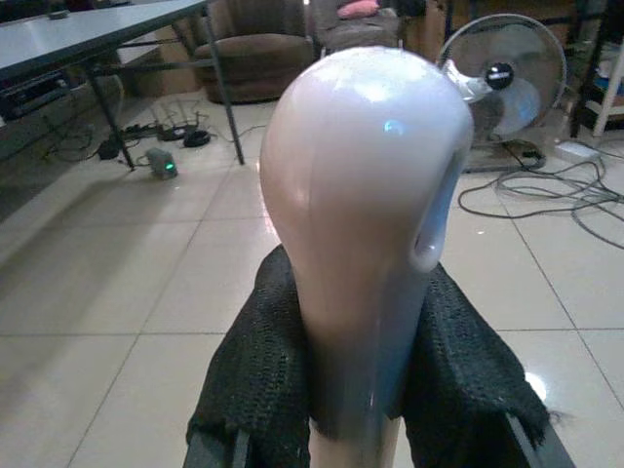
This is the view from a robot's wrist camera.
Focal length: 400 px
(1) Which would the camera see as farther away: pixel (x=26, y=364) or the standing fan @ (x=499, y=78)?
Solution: the standing fan @ (x=499, y=78)
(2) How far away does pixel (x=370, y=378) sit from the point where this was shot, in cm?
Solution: 6.5 cm
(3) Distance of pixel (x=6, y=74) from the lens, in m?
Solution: 0.632 m
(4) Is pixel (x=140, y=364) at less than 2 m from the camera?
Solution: yes
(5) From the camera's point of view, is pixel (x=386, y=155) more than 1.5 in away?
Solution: yes
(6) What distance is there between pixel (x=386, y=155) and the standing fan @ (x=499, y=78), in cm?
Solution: 147.9 cm
